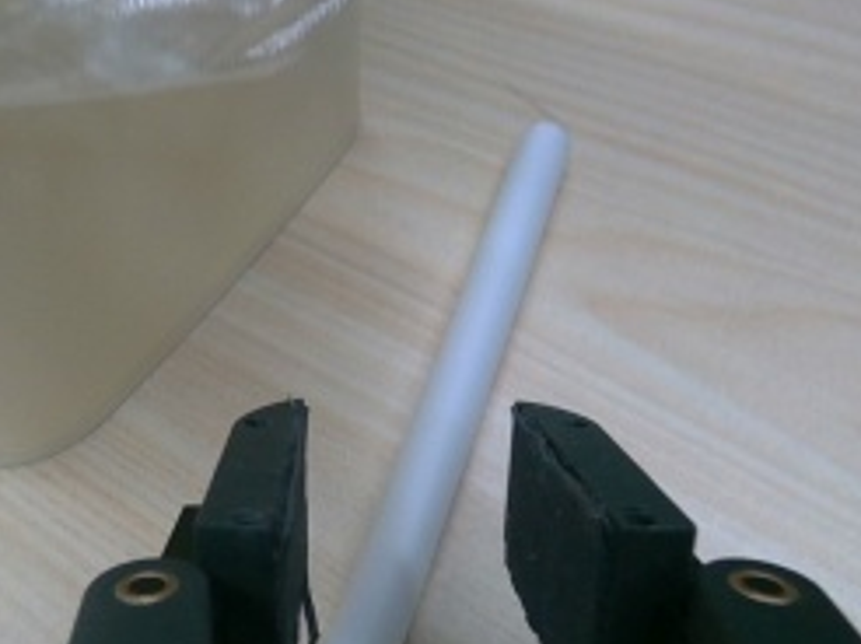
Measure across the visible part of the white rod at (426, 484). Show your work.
Actual size: about 1.2 cm
Opposite edges: (394, 473), (454, 494)
Apparent size = sqrt((454 - 394)^2 + (494 - 473)^2) = 64 px
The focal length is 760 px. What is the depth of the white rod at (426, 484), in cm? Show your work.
Distance = focal length * actual size / apparent size = 760 * 1.2 / 64 = 14.2 cm
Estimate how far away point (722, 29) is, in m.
0.213
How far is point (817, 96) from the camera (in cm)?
19.6
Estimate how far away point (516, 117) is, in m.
0.200
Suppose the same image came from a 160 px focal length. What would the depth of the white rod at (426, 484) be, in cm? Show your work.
Distance = focal length * actual size / apparent size = 160 * 1.2 / 64 = 3.0 cm
